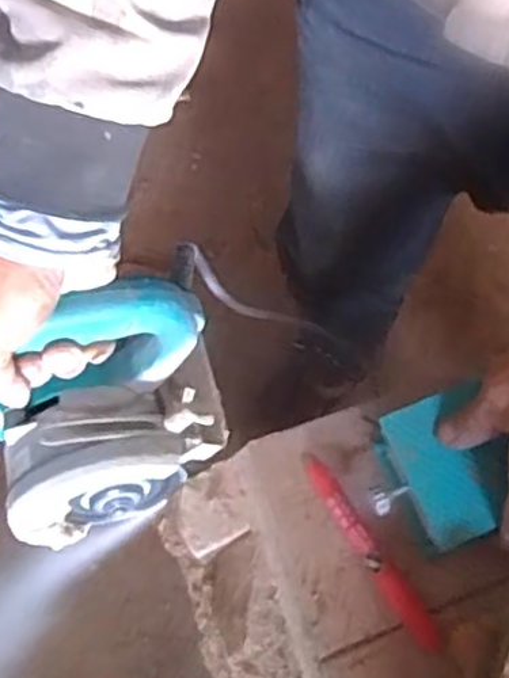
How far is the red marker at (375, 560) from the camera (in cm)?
51.4
